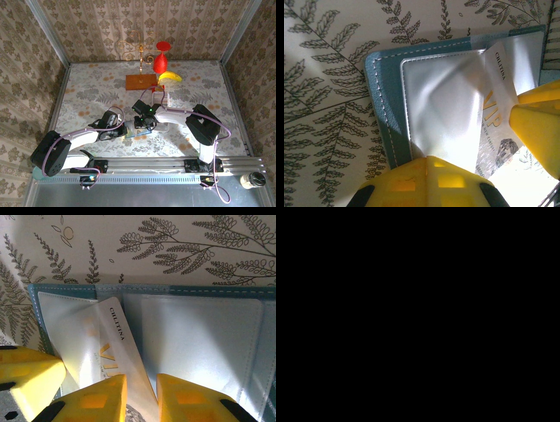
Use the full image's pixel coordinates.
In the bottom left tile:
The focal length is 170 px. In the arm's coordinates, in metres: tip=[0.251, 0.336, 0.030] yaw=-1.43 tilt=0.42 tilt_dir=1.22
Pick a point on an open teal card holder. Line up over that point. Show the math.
Open teal card holder: pixel (193, 339)
Where the gripper would land: (144, 377)
Offset right in the image ≈ 0.026 m
Offset up in the image ≈ 0.024 m
Image right, in the arm's axes = (cos(yaw), sin(yaw)) = (cos(-1.43), sin(-1.43)) = (0.140, -0.990)
Image up, in the arm's axes = (-sin(yaw), cos(yaw)) = (0.990, 0.140)
Move = offset right × image right + offset up × image up = 0.026 × (0.140, -0.990) + 0.024 × (0.990, 0.140) = (0.027, -0.022) m
New position = tip + move = (0.251, 0.336) + (0.027, -0.022) = (0.278, 0.314) m
Distance to move = √(0.027² + (-0.022)²) = 0.035 m
Lined up before moving (within 0.02 m)? 0.035 ≥ 0.02, so no
